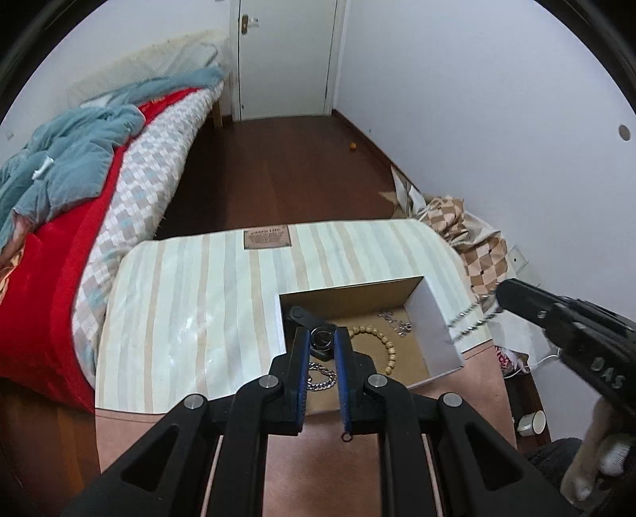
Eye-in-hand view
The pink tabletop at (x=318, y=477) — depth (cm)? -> 19
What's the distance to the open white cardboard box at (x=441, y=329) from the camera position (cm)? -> 25
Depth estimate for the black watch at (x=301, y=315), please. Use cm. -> 25
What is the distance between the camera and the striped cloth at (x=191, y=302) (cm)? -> 30
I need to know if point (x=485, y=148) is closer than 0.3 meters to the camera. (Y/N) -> N.
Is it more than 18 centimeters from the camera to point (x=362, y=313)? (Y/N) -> Y.
